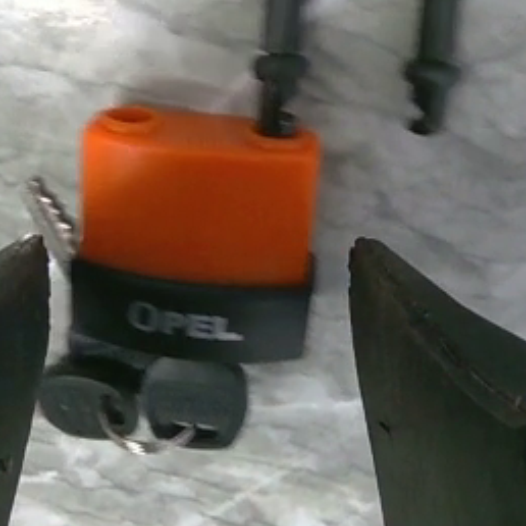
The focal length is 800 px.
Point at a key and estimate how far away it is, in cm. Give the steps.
Pixel: (202, 396)
Endpoints: (139, 398), (247, 409)
Size in the image = √((247 - 139)² + (409 - 398)²) = 109 px
Physical size ≈ 2.3 cm
Distance = focal length · physical size / size in the image = 800 · 2.3 / 109 = 16.9 cm
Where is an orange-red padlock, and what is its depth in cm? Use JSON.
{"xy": [194, 264], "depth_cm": 14.3}
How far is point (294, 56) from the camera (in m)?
0.138
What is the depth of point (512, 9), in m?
0.137
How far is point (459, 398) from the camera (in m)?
0.078
